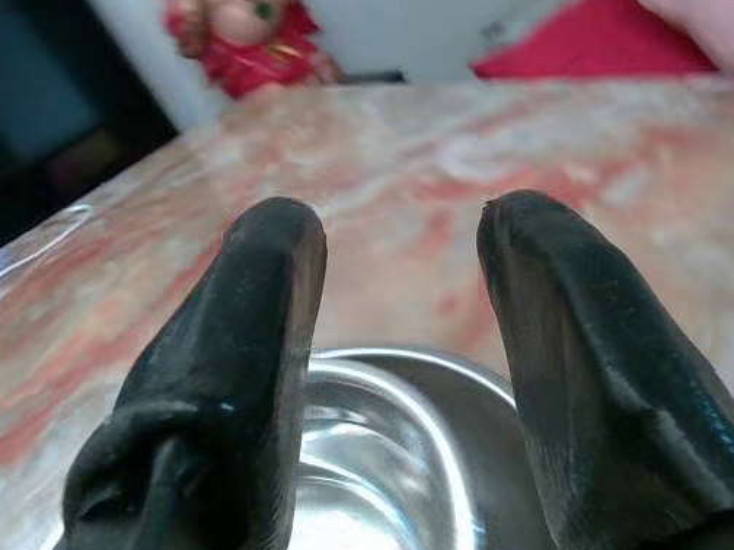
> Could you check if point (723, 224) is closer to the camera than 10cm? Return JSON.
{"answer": false}
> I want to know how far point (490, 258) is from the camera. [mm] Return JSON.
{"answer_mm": 99}
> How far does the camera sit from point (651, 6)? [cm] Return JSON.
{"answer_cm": 71.7}
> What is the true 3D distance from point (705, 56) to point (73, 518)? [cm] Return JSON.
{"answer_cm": 82.9}
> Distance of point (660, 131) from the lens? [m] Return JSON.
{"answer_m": 0.314}
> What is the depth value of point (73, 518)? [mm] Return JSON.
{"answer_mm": 68}
